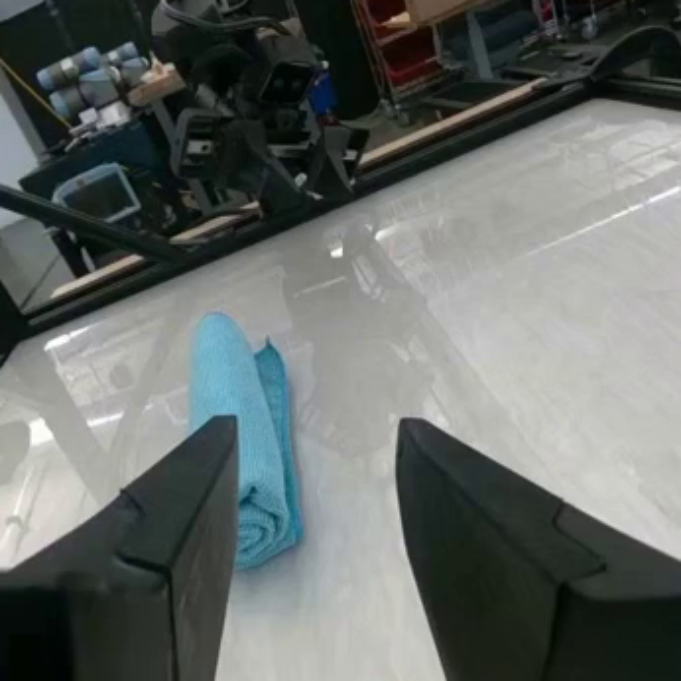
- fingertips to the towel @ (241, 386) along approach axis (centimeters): 23.5
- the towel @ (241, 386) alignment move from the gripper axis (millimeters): 22 left and 103 down
